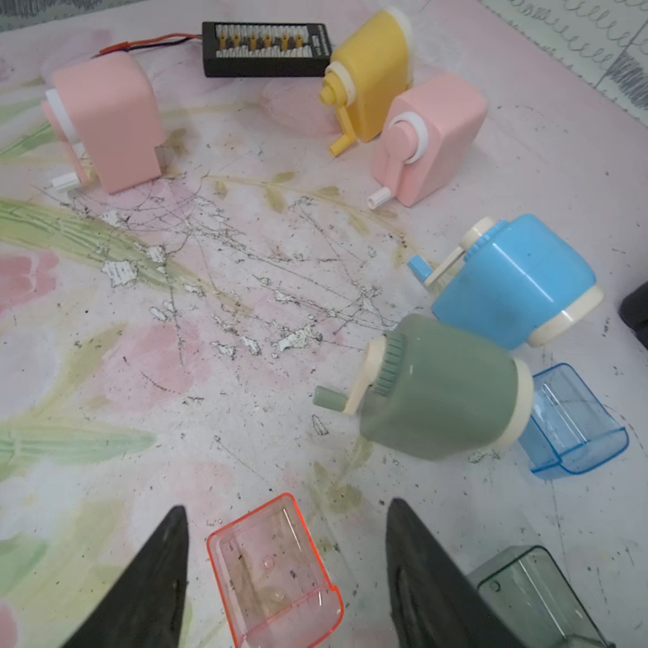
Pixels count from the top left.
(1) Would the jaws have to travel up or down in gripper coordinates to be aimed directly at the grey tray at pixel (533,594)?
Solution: Down.
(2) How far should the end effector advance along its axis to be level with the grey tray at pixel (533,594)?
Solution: About 6.1 centimeters.
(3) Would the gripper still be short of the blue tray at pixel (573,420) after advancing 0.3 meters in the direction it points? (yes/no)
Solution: No.
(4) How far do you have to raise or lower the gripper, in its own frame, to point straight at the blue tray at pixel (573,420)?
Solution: 8.7 centimeters down.
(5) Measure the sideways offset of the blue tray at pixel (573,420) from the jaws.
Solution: 20.2 centimeters right.
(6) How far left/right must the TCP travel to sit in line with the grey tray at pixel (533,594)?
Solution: 14.5 centimeters right.
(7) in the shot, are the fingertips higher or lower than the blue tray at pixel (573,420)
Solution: Lower.
